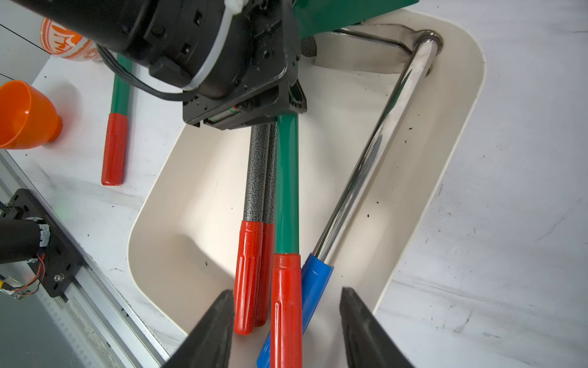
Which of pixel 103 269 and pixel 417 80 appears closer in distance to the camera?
pixel 417 80

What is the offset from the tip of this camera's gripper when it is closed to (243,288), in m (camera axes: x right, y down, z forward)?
(-0.047, 0.054, 0.127)

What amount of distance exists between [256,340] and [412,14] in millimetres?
351

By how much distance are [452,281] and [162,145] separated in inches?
16.94

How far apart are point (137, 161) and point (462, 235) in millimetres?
466

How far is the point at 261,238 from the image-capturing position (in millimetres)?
234

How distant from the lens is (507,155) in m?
0.239

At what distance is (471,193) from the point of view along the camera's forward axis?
0.785ft

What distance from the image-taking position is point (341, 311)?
3.79 inches

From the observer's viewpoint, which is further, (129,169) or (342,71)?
(129,169)

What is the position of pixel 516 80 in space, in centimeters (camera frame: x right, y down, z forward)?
(28.0, -11.7, 25.0)

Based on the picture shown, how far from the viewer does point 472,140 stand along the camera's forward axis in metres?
0.248

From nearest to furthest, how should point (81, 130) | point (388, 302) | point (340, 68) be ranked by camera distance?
point (388, 302) → point (340, 68) → point (81, 130)

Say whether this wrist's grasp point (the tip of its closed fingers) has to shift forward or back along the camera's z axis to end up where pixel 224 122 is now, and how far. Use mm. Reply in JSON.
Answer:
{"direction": "forward", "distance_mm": 71}

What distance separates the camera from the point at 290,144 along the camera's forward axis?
0.185 meters

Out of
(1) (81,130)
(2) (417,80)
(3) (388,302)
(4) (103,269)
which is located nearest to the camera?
(2) (417,80)

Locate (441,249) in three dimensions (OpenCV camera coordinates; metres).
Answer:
(0.179, 0.071, 0.237)

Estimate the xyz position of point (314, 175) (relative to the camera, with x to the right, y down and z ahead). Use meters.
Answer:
(0.036, -0.010, 0.271)

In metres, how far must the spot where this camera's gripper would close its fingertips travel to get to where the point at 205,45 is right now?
0.133

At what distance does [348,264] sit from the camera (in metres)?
0.252

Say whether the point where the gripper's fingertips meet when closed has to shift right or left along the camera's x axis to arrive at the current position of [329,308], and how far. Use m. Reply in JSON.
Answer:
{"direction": "right", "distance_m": 0.052}

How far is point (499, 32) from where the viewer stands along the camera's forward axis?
263 millimetres

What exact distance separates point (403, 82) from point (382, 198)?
0.401 ft

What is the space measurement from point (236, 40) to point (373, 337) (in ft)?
0.508

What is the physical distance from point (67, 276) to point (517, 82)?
67.4cm

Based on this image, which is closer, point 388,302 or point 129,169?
point 388,302

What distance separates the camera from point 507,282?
0.723ft
